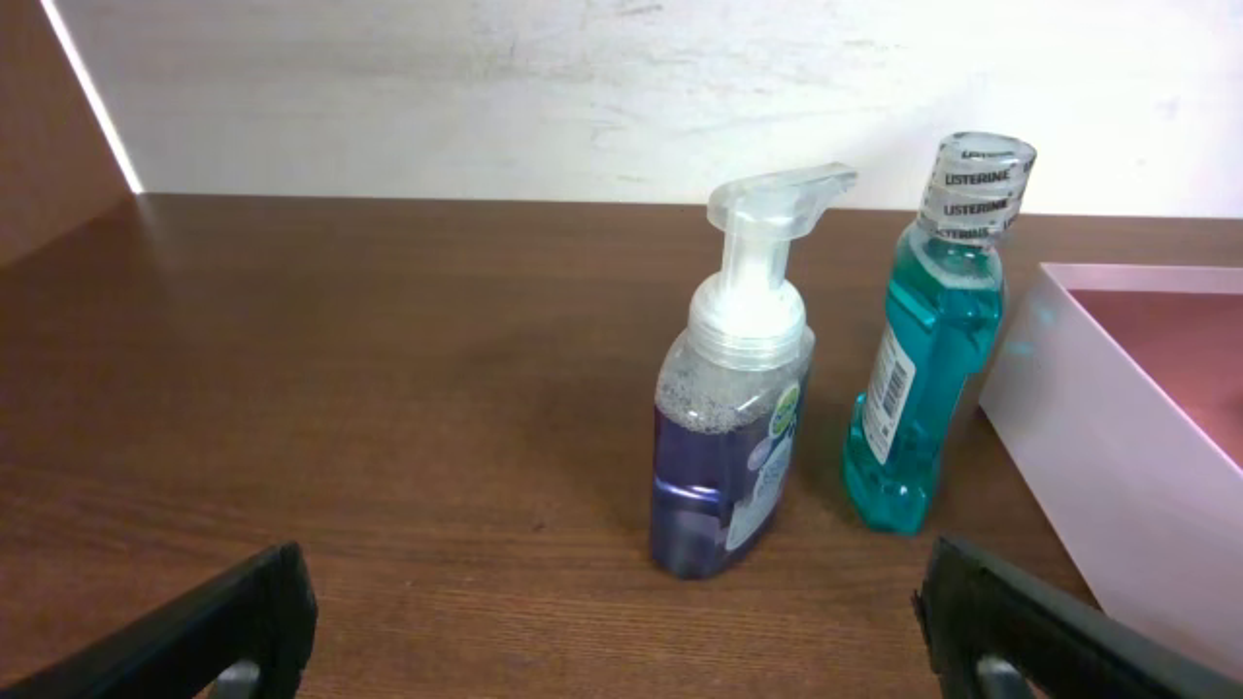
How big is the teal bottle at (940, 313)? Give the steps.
Physical span ≈ 17.3 cm
Edges: (882, 531), (988, 135)
Span in pixels = √((988 - 882)² + (531 - 135)²) = 410 px
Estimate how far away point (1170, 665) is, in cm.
6.0
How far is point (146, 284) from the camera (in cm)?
50.0
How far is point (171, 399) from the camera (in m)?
0.38
